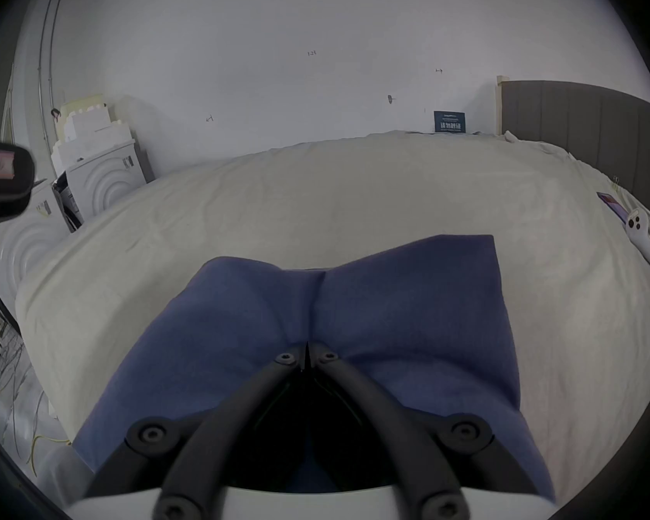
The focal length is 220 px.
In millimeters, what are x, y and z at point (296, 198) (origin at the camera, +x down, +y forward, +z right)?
(-93, 322, -43)

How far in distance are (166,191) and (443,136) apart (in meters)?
1.049

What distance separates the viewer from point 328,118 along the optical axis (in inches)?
36.79

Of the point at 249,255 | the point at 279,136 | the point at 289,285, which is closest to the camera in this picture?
the point at 289,285

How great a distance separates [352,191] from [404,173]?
0.119 metres

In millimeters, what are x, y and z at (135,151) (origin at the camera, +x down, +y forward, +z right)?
(-712, 977, -1260)

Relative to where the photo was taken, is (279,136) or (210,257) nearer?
(210,257)

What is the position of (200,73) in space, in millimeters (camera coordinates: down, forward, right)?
(-1035, 786, -678)

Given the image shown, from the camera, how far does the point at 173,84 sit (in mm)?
812

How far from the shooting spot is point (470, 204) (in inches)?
9.58

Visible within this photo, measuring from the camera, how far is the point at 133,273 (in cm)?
22.1

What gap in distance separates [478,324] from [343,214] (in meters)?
0.198

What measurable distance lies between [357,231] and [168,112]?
4.938 ft

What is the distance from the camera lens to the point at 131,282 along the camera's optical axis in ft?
0.673

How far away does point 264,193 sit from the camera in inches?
14.34

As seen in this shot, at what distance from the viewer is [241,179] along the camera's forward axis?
1.530 feet

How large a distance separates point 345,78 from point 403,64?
29.5cm

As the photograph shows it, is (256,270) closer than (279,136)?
Yes

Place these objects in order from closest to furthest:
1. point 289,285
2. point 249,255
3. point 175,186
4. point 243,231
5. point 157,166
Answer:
point 289,285
point 249,255
point 243,231
point 175,186
point 157,166

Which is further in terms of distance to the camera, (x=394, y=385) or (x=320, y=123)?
(x=320, y=123)

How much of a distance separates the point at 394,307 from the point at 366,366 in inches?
1.40

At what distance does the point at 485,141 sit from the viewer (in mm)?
568

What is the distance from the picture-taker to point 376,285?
12.4 centimetres
